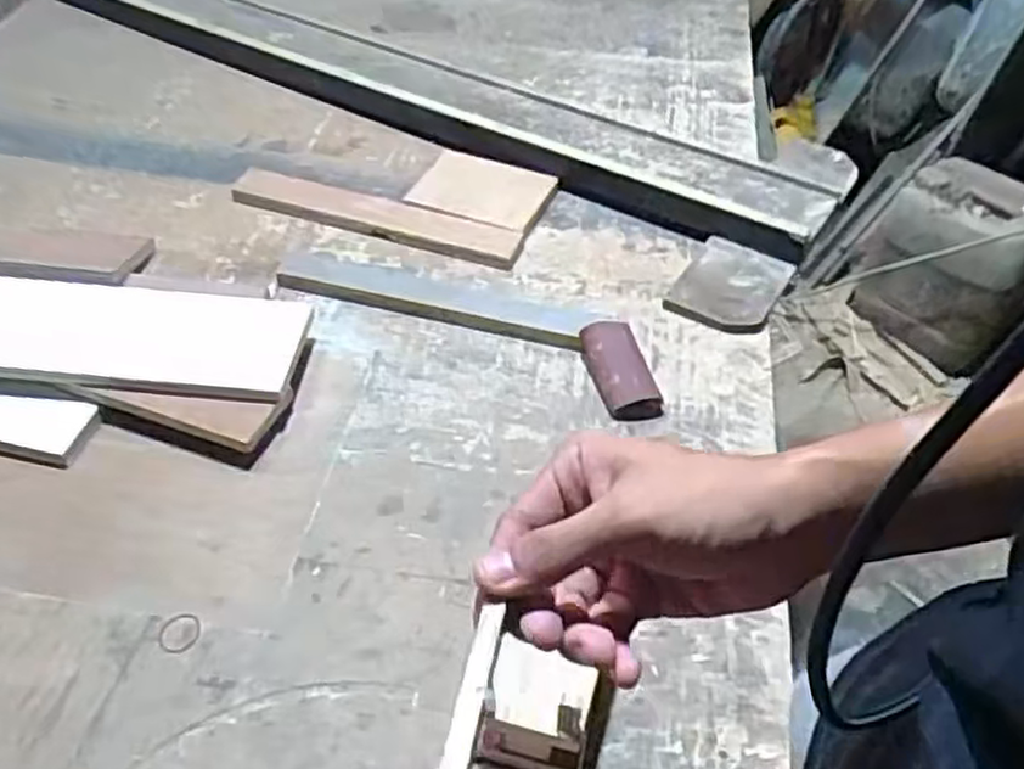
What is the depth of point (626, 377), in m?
0.869
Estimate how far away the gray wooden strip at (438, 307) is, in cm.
97.5
